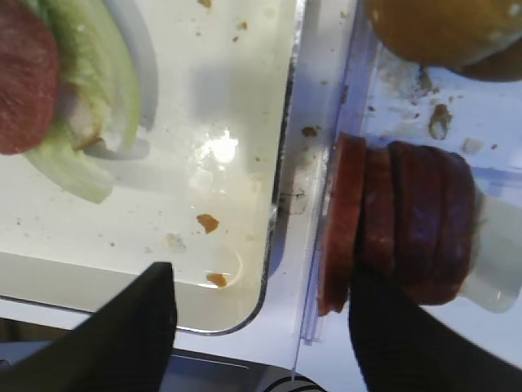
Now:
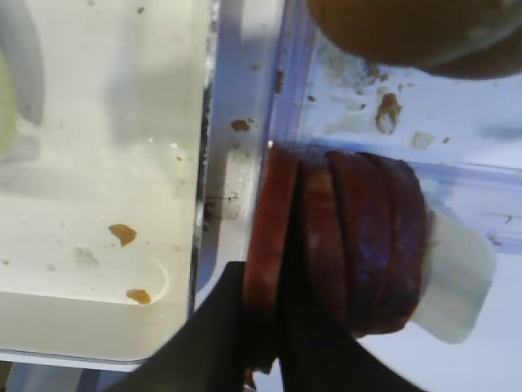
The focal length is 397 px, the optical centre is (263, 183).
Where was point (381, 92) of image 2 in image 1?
[433, 103]
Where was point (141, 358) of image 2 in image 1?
[218, 330]
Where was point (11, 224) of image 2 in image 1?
[120, 212]
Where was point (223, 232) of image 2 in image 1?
[291, 225]
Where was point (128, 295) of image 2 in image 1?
[208, 278]
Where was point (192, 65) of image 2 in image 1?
[273, 82]
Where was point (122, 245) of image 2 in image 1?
[206, 233]
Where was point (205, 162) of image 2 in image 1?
[282, 157]
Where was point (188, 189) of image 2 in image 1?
[264, 184]
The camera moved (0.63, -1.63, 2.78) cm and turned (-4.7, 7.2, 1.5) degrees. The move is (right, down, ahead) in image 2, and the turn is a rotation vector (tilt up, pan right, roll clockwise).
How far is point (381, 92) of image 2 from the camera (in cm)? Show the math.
Same point in image 1: (433, 103)
Lens distortion: small
Without the rotation = (433, 103) rotated by (4.7, -7.2, -1.5) degrees = (377, 69)
Disparity in y = 69 − 92 = -23 px
Pixels from centre = 69 − 183 = -114 px
Depth = (focal length × move down − pixels from centre × move ahead) ÷ disparity = (397 × (-1.63) − (-114) × 2.78) ÷ (-23) = (-647.11 − (-316.92)) ÷ (-23) = -330.19 ÷ (-23) = 14.4 cm
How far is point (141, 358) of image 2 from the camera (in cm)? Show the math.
Same point in image 1: (218, 330)
Lens distortion: small
Without the rotation = (218, 330) rotated by (4.7, -7.2, -1.5) degrees = (172, 298)
Disparity in y = 298 − 358 = -60 px
Pixels from centre = 298 − 183 = 115 px
Depth = (focal length × move down − pixels from centre × move ahead) ÷ disparity = (397 × (-1.63) − 115 × 2.78) ÷ (-60) = (-647.11 − 319.7) ÷ (-60) = -966.81 ÷ (-60) = 16.1 cm
